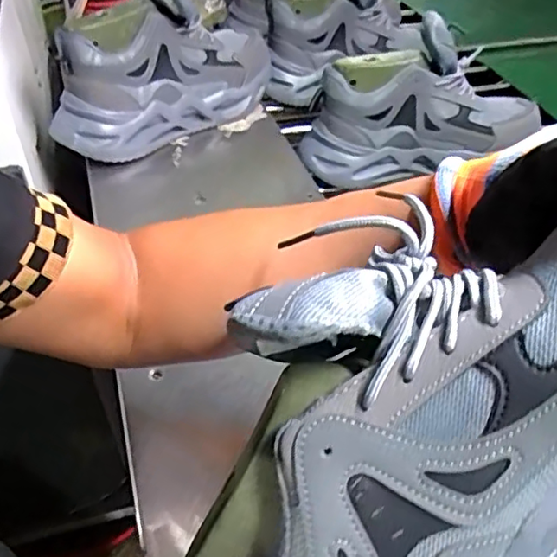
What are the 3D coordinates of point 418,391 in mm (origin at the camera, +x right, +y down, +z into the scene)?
(51, 41, 221)

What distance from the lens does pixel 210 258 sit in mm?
370

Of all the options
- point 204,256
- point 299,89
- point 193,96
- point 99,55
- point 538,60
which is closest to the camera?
point 204,256

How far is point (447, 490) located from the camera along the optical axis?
0.705ft

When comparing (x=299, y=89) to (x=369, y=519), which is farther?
(x=299, y=89)

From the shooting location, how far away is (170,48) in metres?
0.753

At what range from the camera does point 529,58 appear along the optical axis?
113.1cm

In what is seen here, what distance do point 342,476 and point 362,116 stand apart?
1.798 ft

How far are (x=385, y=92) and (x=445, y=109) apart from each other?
0.079m

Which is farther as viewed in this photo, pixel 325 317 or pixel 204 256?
pixel 204 256

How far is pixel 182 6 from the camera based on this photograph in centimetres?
72.5

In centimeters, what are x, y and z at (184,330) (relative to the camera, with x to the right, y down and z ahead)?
(-5.7, 3.2, 37.1)

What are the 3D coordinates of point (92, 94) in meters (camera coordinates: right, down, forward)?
(-0.206, -0.203, 0.692)

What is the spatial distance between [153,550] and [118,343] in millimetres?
129

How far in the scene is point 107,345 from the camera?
14.05 inches

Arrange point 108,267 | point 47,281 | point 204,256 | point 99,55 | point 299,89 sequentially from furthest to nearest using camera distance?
point 299,89, point 99,55, point 204,256, point 108,267, point 47,281

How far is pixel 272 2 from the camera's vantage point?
2.840 feet

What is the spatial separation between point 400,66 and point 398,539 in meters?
0.587

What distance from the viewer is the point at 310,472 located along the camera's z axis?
222 mm

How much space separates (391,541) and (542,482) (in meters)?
0.059

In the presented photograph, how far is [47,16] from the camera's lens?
1351 mm

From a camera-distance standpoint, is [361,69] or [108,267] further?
[361,69]

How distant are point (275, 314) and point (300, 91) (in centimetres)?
75.2
